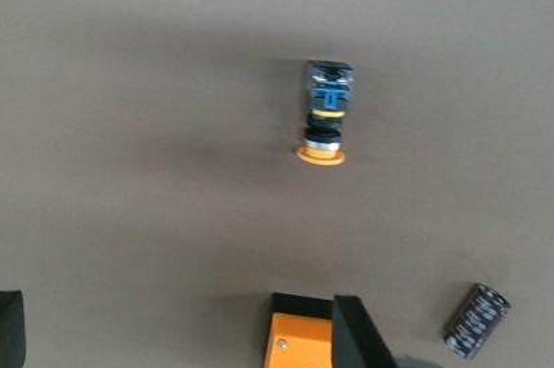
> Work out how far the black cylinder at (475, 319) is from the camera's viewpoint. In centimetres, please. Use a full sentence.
The range from the camera to the black cylinder at (475, 319) is 46.3 cm.
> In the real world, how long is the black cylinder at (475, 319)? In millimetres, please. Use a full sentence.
The true length of the black cylinder at (475, 319), not its pixel size, is 66 mm.
